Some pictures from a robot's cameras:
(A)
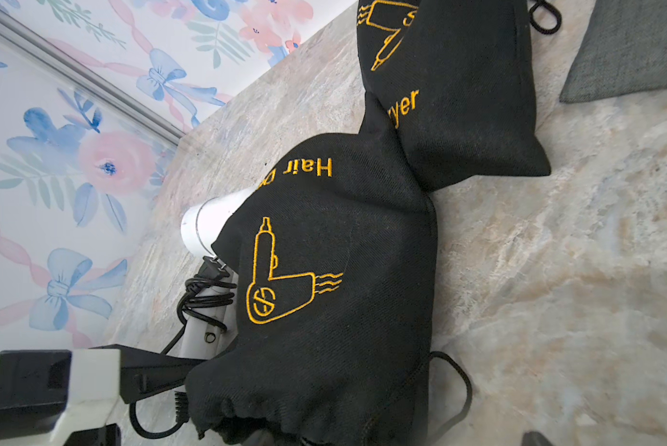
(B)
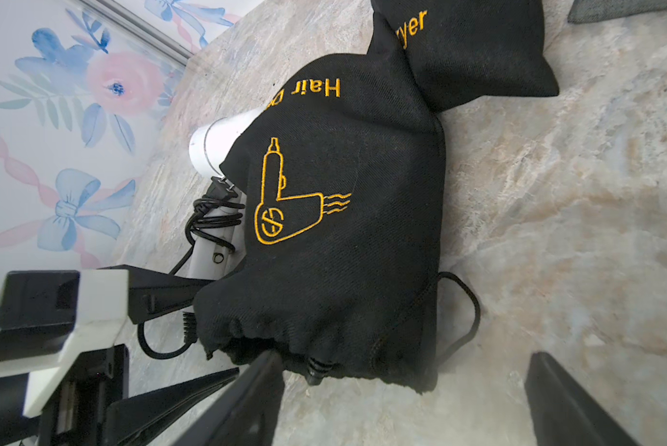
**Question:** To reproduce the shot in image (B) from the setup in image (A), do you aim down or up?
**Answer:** Down

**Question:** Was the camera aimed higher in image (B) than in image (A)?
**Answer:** No

